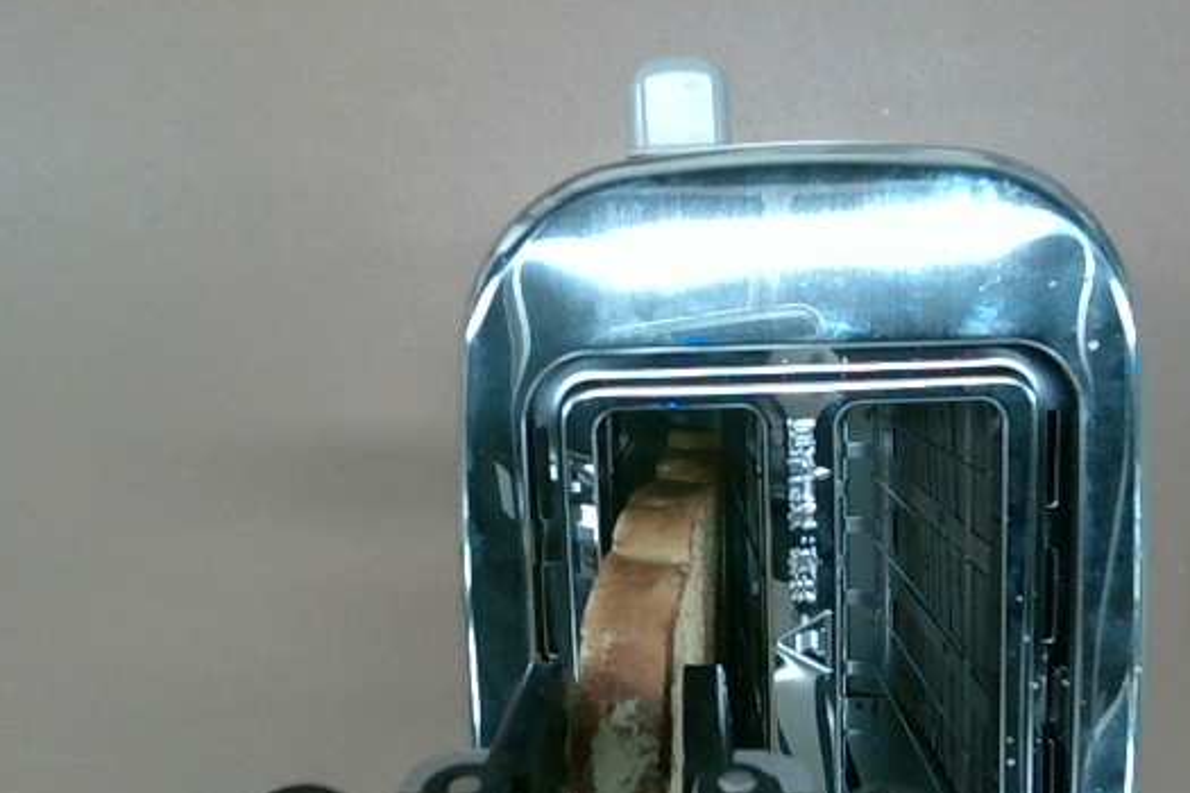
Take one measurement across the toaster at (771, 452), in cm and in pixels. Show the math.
Real span ≈ 15.4 cm
Opposite edges: (464, 369), (1142, 553)
Span in the image = √((1142 − 464)² + (553 − 369)²) = 703 px
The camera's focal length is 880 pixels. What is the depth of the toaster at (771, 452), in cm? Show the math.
Depth = focal length × real span ÷ span in the image = 880 × 15.4 ÷ 703 = 19.3 cm
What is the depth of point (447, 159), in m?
0.362
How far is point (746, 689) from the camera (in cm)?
20.5
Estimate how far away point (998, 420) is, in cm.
19.2
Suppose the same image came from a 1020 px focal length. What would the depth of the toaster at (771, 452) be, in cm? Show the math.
Depth = focal length × real span ÷ span in the image = 1020 × 15.4 ÷ 703 = 22.3 cm
